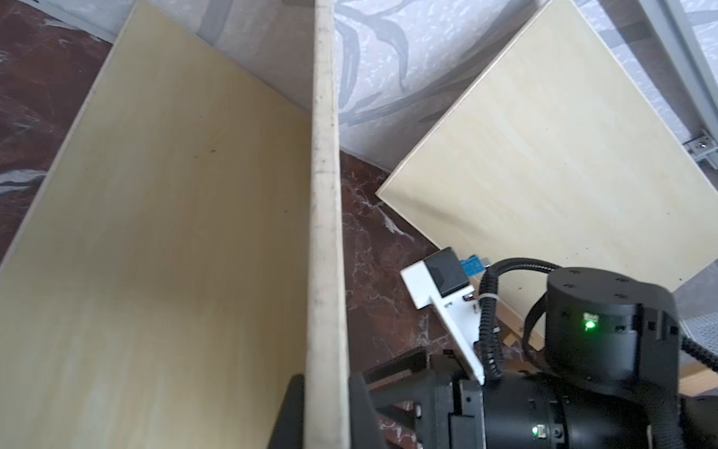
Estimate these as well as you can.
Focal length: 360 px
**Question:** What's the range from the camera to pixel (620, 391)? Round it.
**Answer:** 26cm

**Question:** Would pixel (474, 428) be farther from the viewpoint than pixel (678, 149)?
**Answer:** nope

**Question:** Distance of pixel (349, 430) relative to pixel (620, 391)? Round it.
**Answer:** 25cm

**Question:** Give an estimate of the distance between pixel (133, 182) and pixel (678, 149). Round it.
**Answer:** 65cm

